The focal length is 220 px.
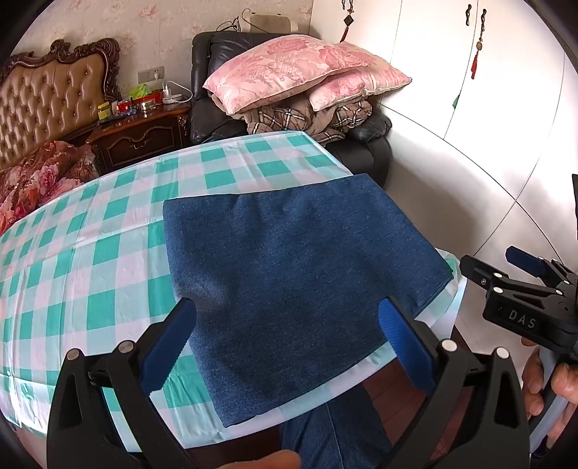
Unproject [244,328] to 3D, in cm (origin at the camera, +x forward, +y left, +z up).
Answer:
(20.1, 4.3, -8.8)

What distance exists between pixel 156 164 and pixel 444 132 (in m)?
1.034

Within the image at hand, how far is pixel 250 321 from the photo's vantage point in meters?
0.207

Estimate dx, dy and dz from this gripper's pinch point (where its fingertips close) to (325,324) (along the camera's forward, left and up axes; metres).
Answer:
(0.079, -0.037, -0.052)

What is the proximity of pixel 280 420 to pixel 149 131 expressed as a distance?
119.6 cm

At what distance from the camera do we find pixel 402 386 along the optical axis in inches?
26.82

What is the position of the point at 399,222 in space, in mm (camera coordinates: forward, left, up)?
(295, -158, 22)

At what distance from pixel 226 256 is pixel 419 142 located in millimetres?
993

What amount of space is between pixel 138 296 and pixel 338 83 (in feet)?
3.024

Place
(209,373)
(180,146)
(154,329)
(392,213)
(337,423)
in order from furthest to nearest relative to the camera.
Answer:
(180,146)
(392,213)
(337,423)
(209,373)
(154,329)

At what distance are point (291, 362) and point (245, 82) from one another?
2.592 ft

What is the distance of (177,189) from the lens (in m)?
0.389

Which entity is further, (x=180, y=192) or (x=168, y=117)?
(x=168, y=117)

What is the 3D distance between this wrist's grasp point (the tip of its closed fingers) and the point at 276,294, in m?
0.107

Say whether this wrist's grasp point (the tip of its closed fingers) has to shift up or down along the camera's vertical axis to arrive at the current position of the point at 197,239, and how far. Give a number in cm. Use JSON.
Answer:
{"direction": "up", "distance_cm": 3.3}

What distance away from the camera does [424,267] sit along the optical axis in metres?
0.247

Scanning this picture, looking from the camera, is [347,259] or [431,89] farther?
[431,89]

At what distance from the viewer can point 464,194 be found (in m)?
0.706

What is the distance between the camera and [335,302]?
228 mm

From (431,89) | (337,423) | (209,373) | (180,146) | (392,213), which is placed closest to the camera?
(209,373)

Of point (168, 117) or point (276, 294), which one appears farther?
point (168, 117)

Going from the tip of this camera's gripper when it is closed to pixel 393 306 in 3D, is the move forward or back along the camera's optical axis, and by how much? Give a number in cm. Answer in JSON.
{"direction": "back", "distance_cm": 3.3}

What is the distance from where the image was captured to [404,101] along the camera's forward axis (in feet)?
2.651

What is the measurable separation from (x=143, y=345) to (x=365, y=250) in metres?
0.262

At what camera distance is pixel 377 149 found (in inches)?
36.51

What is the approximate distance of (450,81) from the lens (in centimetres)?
55.2

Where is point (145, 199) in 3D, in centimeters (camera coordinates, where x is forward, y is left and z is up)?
(36.6, 27.9, 7.4)
